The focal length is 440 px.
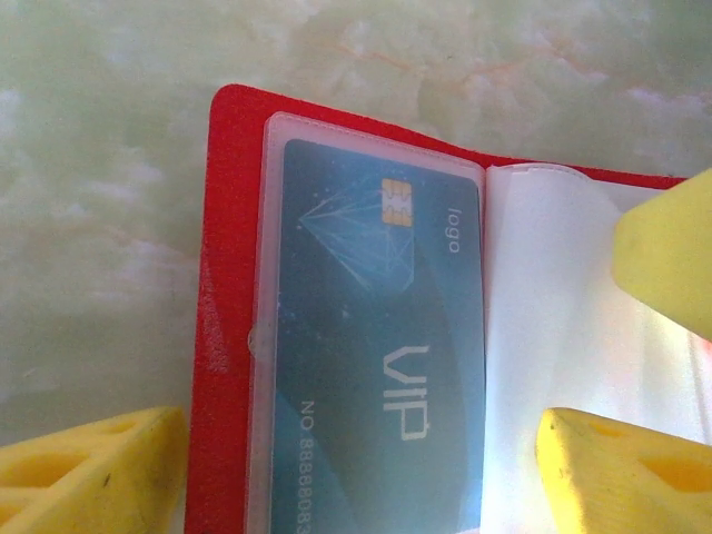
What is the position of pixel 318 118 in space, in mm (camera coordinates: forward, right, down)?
(98, -8, -33)

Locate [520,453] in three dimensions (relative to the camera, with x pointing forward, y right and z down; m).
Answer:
(0.105, 0.040, 0.045)

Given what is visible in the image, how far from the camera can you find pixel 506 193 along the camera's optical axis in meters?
0.119

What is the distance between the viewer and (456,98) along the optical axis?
13.2 centimetres

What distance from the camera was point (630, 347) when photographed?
121 mm

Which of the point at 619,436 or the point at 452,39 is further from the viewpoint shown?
the point at 452,39

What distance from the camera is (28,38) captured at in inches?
4.01

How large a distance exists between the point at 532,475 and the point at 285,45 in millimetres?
129

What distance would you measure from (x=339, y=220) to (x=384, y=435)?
47 millimetres

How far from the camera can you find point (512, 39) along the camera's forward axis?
14.3 cm

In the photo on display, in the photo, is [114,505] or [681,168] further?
[681,168]

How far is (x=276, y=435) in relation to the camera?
83 millimetres

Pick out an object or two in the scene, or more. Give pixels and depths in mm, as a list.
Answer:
- teal credit card (378, 334): 95 mm
- card holder (228, 278): 85 mm

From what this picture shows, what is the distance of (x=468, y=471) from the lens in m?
0.100

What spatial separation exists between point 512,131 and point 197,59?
0.307 feet

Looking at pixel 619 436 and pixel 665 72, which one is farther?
pixel 665 72

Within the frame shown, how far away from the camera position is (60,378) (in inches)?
3.59

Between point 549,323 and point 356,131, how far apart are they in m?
0.069
